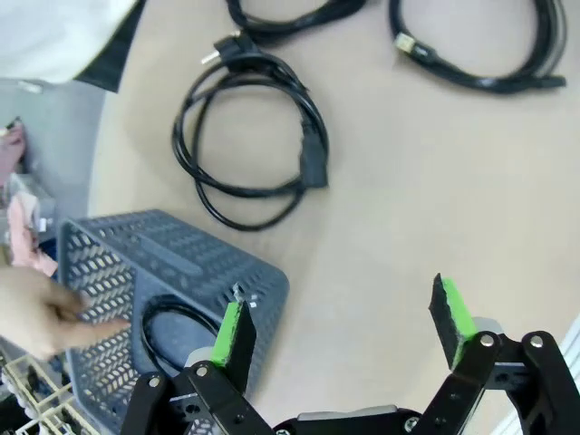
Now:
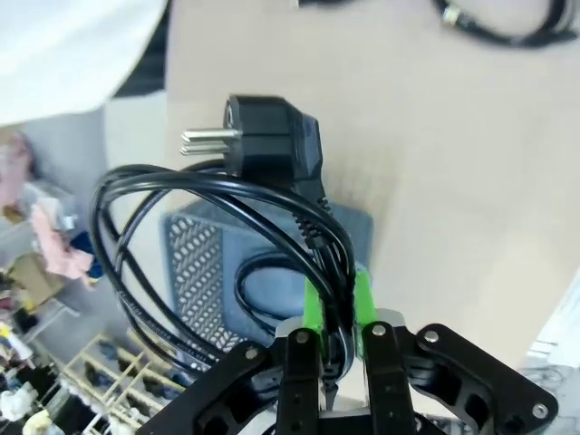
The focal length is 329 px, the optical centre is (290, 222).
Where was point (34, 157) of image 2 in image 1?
[27, 150]
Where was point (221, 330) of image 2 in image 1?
[126, 366]
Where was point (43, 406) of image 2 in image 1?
out of view
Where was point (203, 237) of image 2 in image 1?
[108, 261]
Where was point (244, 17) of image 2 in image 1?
[195, 36]
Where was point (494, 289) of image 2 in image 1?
[427, 388]
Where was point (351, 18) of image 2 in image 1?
[298, 46]
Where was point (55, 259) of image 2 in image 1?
[22, 256]
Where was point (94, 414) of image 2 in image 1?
[29, 418]
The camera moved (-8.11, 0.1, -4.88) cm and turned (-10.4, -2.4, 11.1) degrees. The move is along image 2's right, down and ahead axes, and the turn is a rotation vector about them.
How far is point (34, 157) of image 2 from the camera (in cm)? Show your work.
Same point in image 1: (27, 150)
Lens distortion: too large to triangulate
Depth ~ 192.0 cm
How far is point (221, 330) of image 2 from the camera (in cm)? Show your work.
Same point in image 1: (126, 366)
Lens distortion: too large to triangulate
Depth ~ 53.9 cm
